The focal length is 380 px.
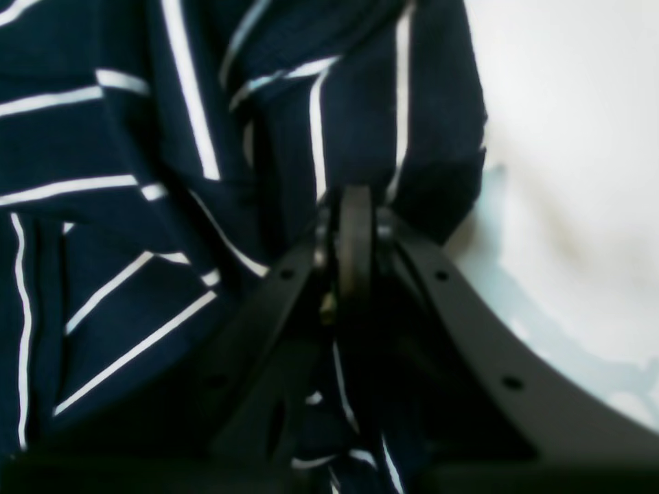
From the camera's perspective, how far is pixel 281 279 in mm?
83

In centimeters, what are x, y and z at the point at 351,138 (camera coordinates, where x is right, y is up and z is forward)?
(0.7, 3.2, 11.3)

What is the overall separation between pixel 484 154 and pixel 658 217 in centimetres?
6.0

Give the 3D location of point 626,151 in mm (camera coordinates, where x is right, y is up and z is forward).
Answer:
(92, 30, 108)

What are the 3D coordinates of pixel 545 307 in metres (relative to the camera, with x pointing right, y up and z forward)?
(0.077, -0.022, 0.128)

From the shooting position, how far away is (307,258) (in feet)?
0.294

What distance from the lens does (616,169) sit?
0.361ft

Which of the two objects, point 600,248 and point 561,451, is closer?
point 561,451

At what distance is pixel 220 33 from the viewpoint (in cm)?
11.8

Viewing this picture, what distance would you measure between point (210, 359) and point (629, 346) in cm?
14.3

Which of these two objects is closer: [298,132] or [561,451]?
[561,451]

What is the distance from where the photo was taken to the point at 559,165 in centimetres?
11.3

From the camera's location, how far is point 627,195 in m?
0.111

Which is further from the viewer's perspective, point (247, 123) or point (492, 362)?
point (247, 123)

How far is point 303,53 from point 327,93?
0.014 metres

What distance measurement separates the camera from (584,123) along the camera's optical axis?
0.108 meters

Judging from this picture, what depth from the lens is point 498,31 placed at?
4.21 inches

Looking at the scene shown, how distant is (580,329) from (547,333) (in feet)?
0.037

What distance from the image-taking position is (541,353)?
133mm

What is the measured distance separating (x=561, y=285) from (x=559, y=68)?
0.230 ft
